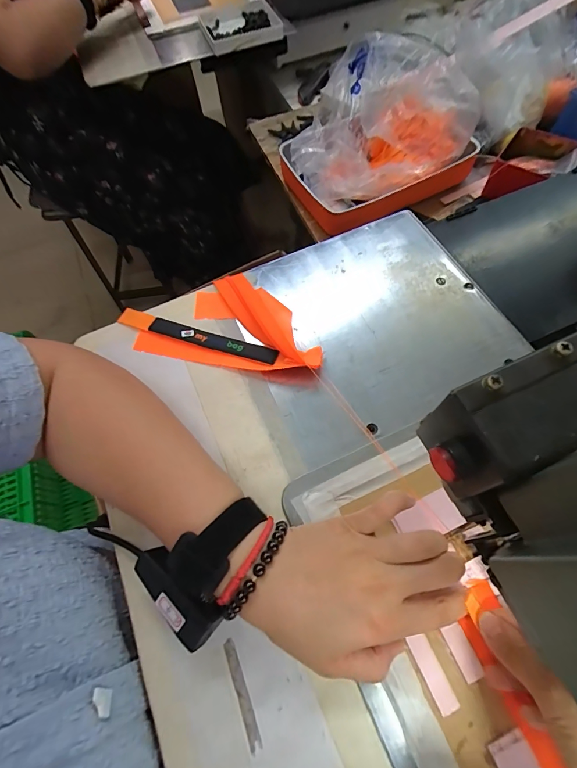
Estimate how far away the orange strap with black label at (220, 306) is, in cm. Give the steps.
Edges: (133, 348), (321, 348)
True size ~ 19.4 cm
Size in pixels = 321 - 133 = 188 px
Focal length ~ 360 px
Depth = focal length * true size / size in pixels = 360 * 19.4 / 188 = 37.1 cm
